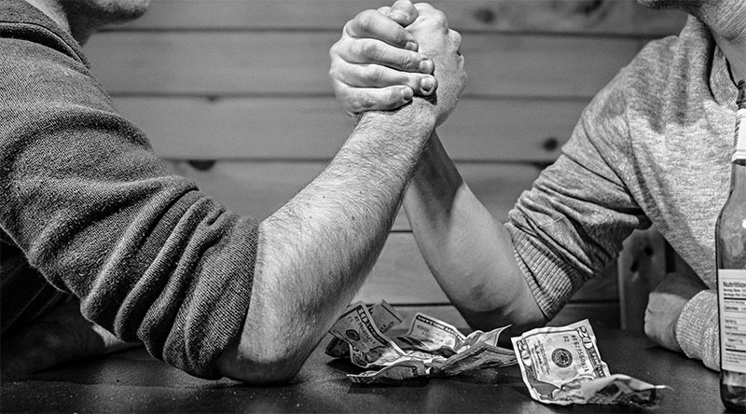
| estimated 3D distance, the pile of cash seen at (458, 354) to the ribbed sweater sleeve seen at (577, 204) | 0.4 m |
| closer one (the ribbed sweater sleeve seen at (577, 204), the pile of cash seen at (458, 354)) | The pile of cash |
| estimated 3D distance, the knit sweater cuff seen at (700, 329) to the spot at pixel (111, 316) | 0.6 m |
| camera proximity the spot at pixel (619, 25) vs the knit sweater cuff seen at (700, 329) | The knit sweater cuff seen at (700, 329) |
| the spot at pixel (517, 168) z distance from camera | 1.6 m |
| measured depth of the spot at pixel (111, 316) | 0.9 m |
